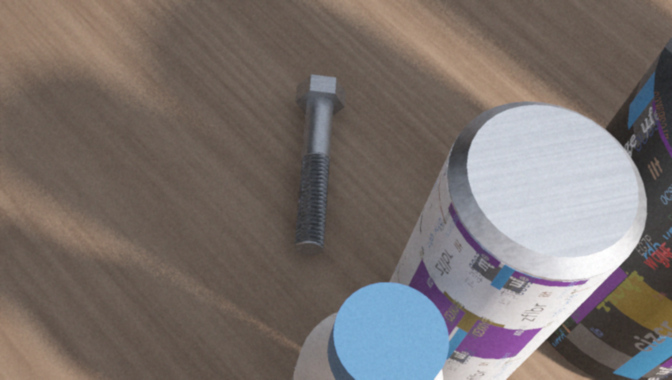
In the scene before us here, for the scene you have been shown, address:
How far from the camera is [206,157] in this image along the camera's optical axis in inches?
14.37

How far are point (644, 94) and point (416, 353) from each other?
0.105 metres

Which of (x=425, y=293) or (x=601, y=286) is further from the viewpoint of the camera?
(x=601, y=286)

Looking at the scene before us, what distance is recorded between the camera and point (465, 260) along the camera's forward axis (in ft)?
0.730

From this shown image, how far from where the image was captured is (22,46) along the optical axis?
1.248 feet

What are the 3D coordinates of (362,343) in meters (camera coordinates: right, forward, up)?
(0.007, 0.219, -0.039)

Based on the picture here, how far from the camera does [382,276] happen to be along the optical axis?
1.143 ft

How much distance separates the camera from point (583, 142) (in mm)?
227

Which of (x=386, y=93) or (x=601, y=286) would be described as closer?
(x=601, y=286)

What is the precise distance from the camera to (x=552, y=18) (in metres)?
0.430

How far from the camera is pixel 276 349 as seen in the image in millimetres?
328

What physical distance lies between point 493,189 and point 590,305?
10.7 cm

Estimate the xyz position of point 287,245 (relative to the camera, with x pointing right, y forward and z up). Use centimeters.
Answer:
(-2.0, 35.0, -2.3)

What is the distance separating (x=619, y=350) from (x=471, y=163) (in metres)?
0.128

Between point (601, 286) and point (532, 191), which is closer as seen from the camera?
point (532, 191)

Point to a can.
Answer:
[521,232]

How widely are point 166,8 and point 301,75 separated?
0.071 meters

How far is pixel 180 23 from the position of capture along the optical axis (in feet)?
1.307
